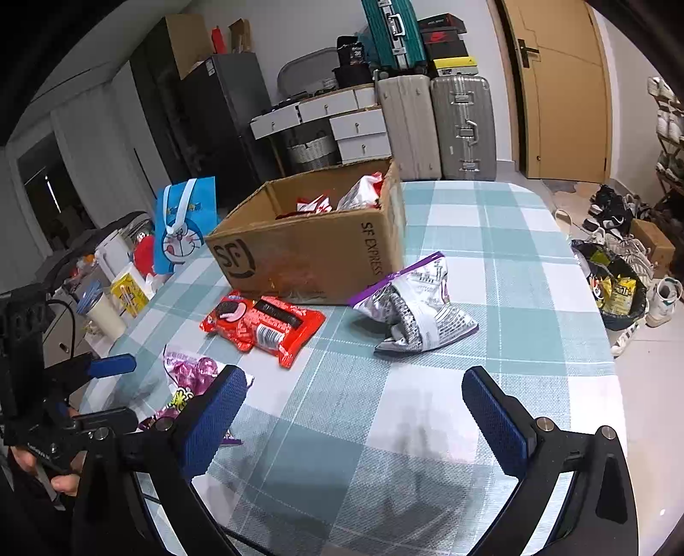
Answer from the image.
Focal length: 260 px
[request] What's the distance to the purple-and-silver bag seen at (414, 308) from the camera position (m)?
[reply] Depth: 0.201 m.
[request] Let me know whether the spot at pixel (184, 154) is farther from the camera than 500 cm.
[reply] No
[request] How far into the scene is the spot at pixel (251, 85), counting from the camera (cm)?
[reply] About 164.3 cm from the camera.
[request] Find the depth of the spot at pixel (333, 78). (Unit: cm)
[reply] It's 147.7 cm away.
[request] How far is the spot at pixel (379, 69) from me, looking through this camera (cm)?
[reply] It's roughly 126.8 cm from the lens.
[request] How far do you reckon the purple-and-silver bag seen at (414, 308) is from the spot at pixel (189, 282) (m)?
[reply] ~0.434 m
